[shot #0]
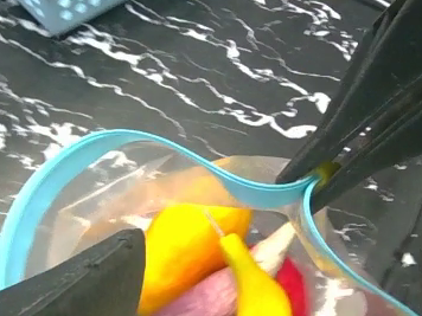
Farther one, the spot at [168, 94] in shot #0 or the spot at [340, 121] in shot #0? The spot at [168, 94] in shot #0
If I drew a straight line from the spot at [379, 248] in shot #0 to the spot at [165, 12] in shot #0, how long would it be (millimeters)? 307 millimeters
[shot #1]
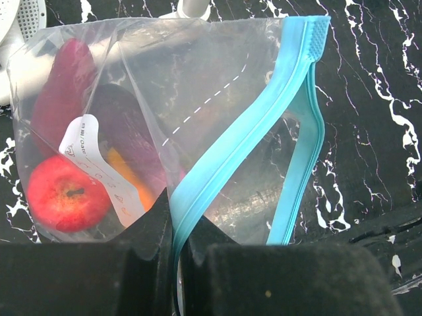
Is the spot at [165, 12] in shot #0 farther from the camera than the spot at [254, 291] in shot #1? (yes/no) Yes
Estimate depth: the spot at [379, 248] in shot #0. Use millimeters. 430 millimeters
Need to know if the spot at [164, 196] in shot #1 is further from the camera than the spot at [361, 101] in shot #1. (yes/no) No
